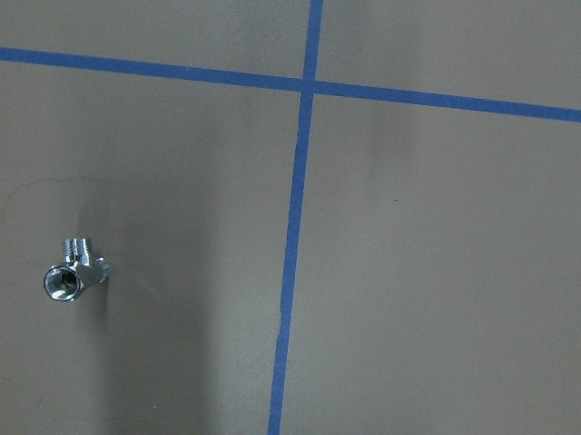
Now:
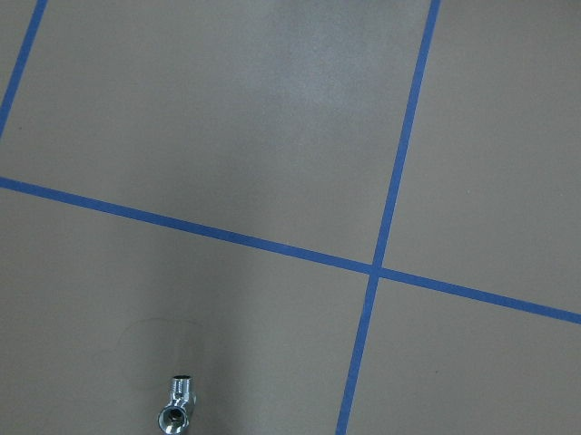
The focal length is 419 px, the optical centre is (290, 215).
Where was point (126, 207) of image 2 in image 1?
out of view
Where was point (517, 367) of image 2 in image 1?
[496, 183]
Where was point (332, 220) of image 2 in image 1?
[246, 27]
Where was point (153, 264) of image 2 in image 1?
[28, 112]
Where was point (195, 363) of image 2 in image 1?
[102, 226]
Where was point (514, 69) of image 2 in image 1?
out of view
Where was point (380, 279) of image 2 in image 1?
[315, 96]
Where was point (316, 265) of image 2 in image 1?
[233, 89]
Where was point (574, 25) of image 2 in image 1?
out of view
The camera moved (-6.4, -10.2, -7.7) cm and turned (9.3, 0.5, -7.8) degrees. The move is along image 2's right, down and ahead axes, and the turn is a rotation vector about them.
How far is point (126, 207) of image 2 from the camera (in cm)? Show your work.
In image 1: out of view, so can't triangulate
Depth by eye: about 41.6 cm
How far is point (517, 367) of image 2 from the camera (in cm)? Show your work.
In image 1: (496, 183)
Lens distortion: small
Without the rotation = (496, 183) rotated by (-9.3, -0.5, 7.8) degrees = (491, 279)
Shift in y = 279 - 367 = -88 px
Pixels from centre = 279 - 215 = 64 px
Depth = (focal length * move down - pixels from centre * move ahead) / shift = (419 * (-10.2) - 64 * (-7.7)) / (-88) = (-4273.8 - (-492.8)) / (-88) = -3781 / (-88) = 43.0 cm
